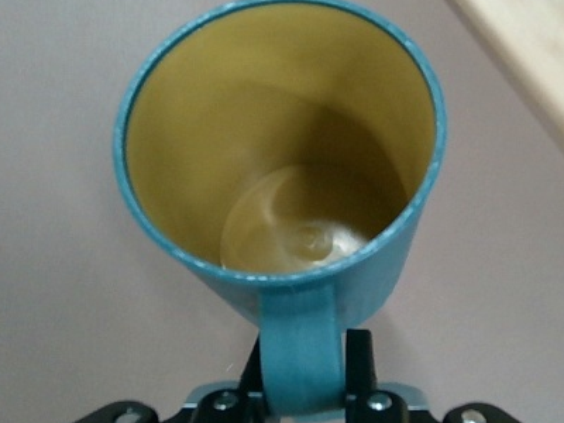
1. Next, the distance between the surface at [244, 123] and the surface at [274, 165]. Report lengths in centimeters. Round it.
3cm
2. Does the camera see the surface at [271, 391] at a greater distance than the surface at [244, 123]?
No
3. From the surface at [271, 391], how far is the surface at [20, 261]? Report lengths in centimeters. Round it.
21cm
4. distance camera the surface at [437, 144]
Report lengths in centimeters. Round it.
13cm
